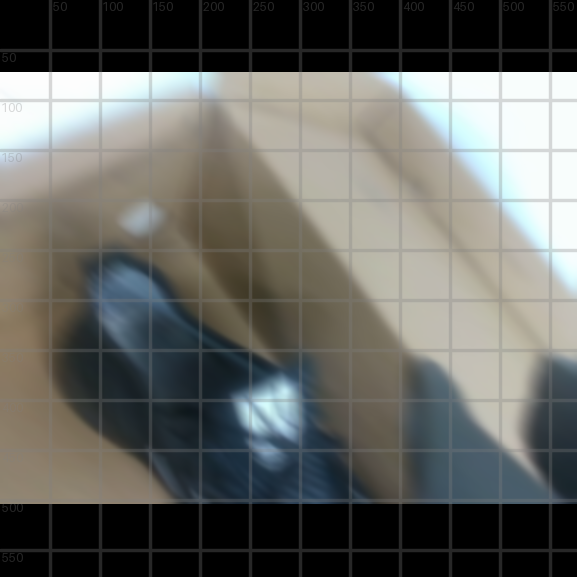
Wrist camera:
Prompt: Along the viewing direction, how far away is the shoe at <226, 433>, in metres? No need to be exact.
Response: 0.24

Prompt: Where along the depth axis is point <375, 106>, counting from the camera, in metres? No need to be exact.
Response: 0.42

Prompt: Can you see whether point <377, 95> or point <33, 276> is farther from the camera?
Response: point <377, 95>

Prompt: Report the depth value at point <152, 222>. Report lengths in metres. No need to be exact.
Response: 0.34

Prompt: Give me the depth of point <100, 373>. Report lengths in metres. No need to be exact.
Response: 0.27

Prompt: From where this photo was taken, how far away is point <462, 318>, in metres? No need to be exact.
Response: 0.33

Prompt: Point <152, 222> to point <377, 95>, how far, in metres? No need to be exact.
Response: 0.20

